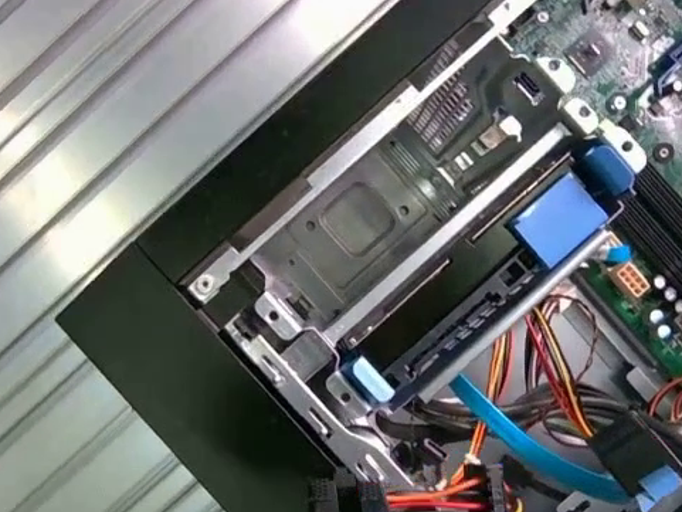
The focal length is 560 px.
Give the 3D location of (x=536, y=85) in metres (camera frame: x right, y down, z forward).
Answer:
(0.067, -0.058, 0.199)

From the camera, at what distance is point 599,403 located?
29.3 centimetres

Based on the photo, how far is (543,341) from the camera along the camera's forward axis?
27.8 cm

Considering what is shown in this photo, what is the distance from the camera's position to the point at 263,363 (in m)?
0.174

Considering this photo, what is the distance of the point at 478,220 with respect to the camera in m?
0.193

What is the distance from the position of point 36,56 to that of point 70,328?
0.253 m

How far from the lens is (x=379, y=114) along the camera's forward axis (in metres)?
0.179

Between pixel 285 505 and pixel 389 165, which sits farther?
pixel 389 165

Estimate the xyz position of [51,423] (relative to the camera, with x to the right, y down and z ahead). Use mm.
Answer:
(-182, 105, 335)

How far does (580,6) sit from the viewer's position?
13.28 inches

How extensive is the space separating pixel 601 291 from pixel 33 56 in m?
0.374

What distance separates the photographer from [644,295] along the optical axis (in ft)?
1.090

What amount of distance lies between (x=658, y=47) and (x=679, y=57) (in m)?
0.014

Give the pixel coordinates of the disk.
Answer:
(467, 321)

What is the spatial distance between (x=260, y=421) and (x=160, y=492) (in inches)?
8.34

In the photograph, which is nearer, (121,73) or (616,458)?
(616,458)

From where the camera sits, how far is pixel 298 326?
0.609ft

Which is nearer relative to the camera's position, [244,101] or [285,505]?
[285,505]
